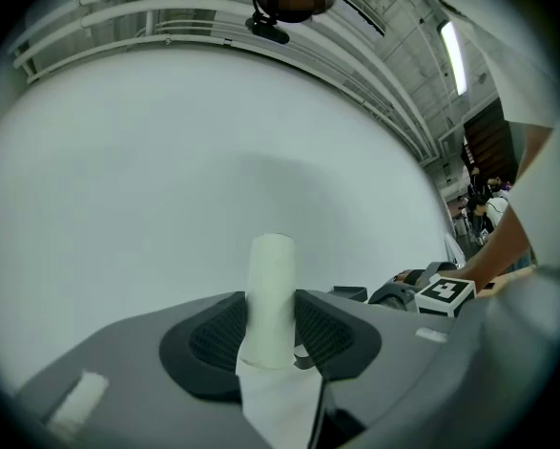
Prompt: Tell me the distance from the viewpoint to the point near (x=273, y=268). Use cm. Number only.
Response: 11.9

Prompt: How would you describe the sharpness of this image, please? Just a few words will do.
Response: Somewhat soft and blurry

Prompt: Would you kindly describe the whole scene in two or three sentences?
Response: A wide-angle view shows a pale cylindrical object between two dark, ribbed gripper fingers, above a grey surface. A large, plain pale wall stands behind it, with pipes and a lit lamp overhead. On the right, someone's arm is partly visible near a white block with a black-and-white square marker, and people can be seen in the distance.

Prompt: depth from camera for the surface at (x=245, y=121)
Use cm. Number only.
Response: 35.0

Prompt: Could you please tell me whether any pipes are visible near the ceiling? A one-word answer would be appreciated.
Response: Yes

